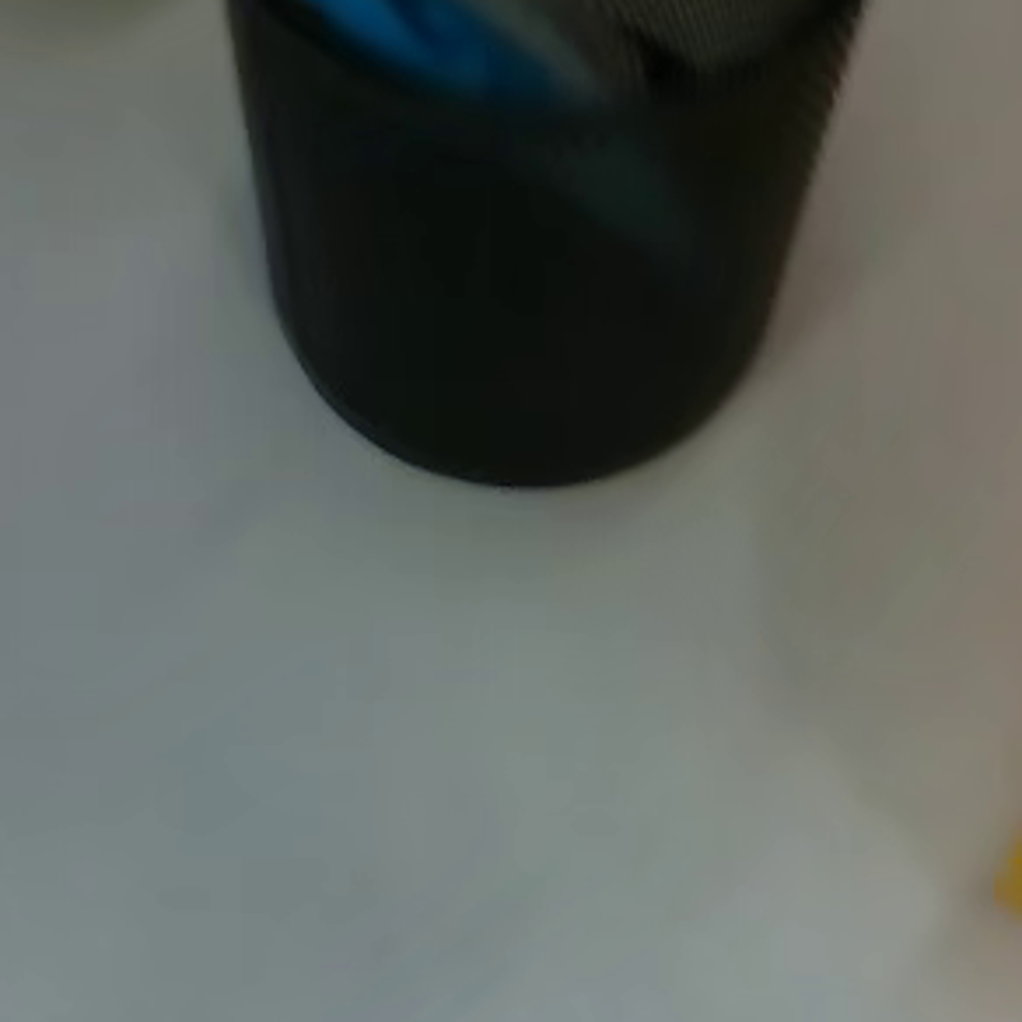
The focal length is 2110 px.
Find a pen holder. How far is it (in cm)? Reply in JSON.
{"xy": [526, 295], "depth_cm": 26.9}
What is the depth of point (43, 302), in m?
0.327
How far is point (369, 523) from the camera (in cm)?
32.0
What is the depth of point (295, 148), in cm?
25.6
